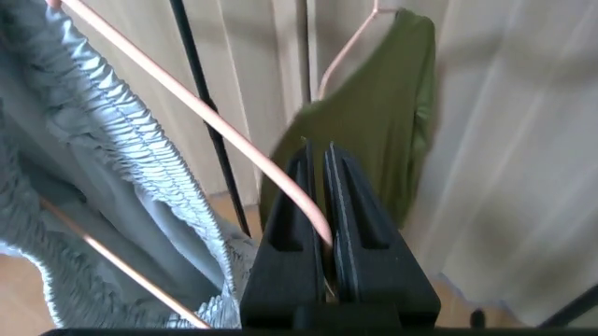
Estimate the distance between the camera and the surface at <222, 209>. 135.8 cm
Hey, which is nearer the camera, the surface at <209, 164> or the surface at <320, 27>? the surface at <320, 27>
Which of the two, the surface at <273, 27> or the surface at <489, 208>, is further from the camera? the surface at <489, 208>
which one is more distant the surface at <386, 21> or the surface at <462, 312> the surface at <462, 312>
Tell me how far it is between the surface at <209, 164> and the surface at <386, 21>. 87.5 cm
How far from the surface at <489, 208> is the surface at <320, 27>? 67.2 cm
